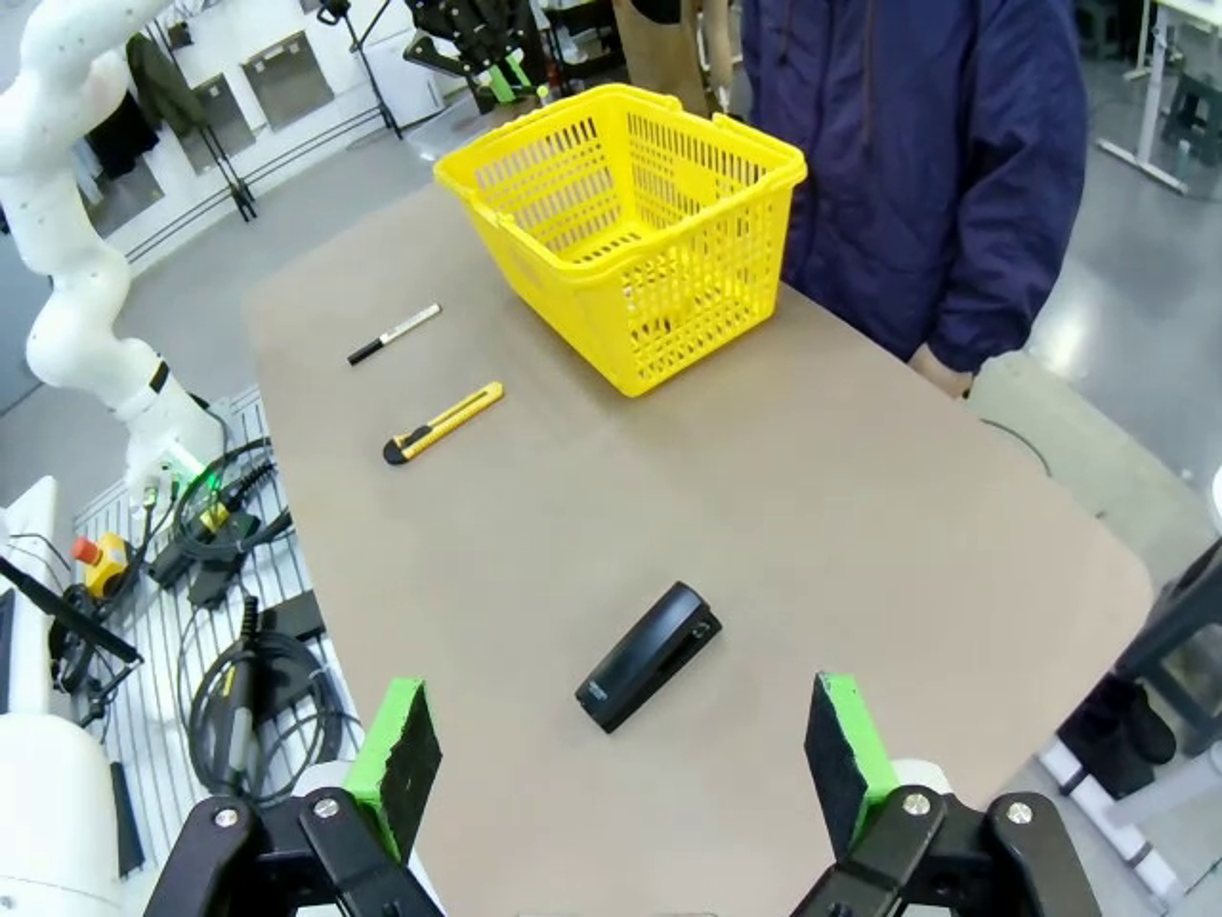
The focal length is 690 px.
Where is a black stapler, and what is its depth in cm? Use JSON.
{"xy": [676, 629], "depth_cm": 47.2}
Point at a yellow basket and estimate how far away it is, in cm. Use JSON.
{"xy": [631, 214], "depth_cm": 85.8}
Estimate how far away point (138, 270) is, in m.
3.48
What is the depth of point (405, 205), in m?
1.09
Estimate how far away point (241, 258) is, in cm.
318.4
